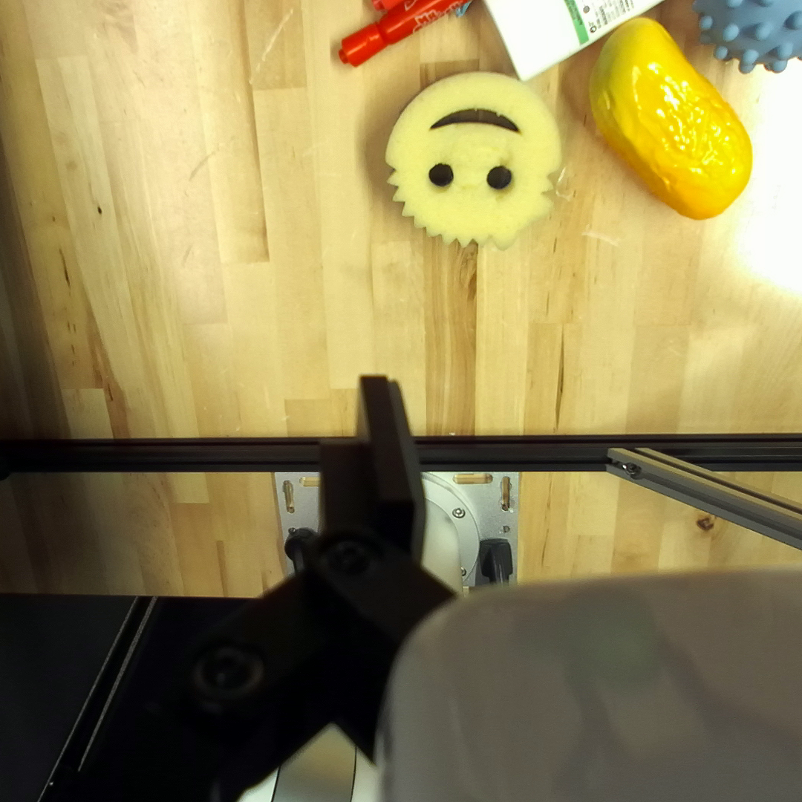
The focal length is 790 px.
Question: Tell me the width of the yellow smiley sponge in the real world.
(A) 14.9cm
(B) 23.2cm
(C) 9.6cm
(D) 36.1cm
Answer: (C)

